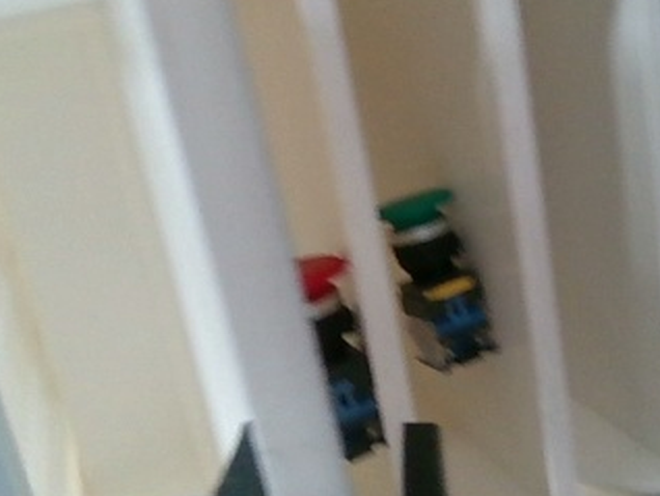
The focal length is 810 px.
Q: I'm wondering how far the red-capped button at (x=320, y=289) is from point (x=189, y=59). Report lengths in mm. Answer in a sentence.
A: The red-capped button at (x=320, y=289) lies at a distance from point (x=189, y=59) of about 201 millimetres.
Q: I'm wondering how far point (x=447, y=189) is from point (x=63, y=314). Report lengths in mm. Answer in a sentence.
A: Point (x=447, y=189) lies at a distance from point (x=63, y=314) of about 176 millimetres.
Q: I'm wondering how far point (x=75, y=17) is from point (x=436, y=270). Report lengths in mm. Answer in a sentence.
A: Point (x=75, y=17) lies at a distance from point (x=436, y=270) of about 186 millimetres.
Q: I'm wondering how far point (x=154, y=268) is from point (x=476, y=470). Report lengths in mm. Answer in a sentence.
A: Point (x=154, y=268) lies at a distance from point (x=476, y=470) of about 185 millimetres.
